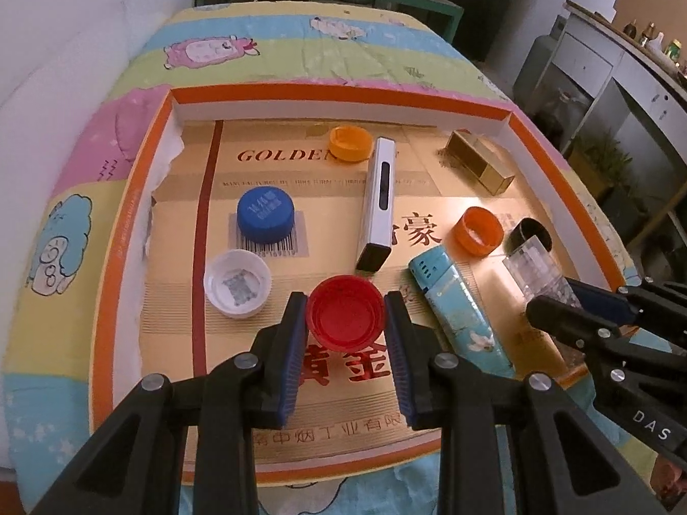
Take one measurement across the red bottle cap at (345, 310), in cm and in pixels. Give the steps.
True size ≈ 3.0 cm
Edge pixels: (345, 274), (345, 352)
Apparent size = 352 − 274 = 78 px
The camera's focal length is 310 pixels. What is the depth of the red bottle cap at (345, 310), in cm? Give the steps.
Depth = focal length × true size / apparent size = 310 × 3.0 / 78 = 11.9 cm
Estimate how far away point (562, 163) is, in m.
0.295
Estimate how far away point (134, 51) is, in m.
0.304
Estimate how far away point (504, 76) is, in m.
1.893
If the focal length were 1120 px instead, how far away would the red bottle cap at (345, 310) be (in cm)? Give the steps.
Depth = focal length × true size / apparent size = 1120 × 3.0 / 78 = 43.1 cm
